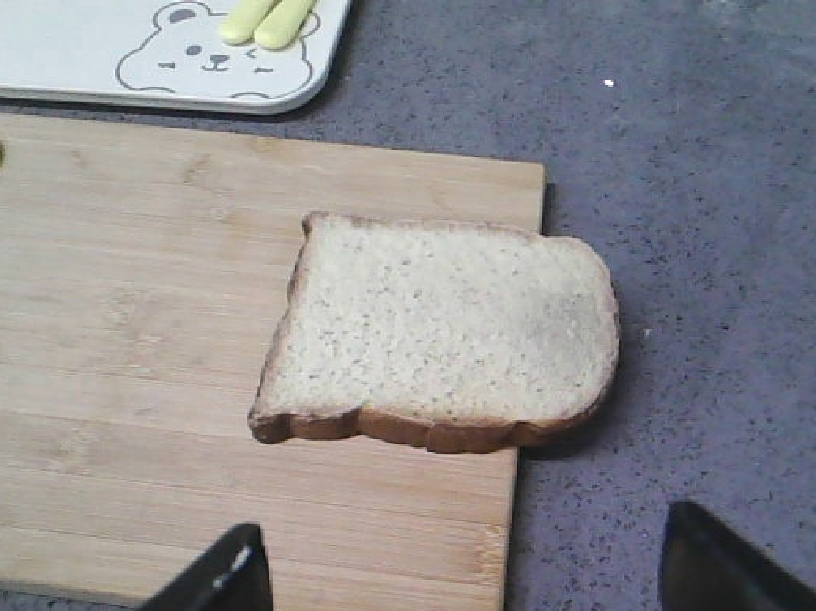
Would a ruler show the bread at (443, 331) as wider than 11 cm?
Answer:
yes
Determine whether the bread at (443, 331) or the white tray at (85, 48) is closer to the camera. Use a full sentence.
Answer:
Depth-wise, of the bread at (443, 331) and the white tray at (85, 48), the nearer is the bread.
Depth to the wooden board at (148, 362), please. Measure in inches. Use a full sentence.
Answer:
The wooden board at (148, 362) is at a depth of 12.8 in.
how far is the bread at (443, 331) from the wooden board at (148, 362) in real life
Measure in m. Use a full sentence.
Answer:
Between the wooden board at (148, 362) and the bread at (443, 331), the distance is 0.124 m.
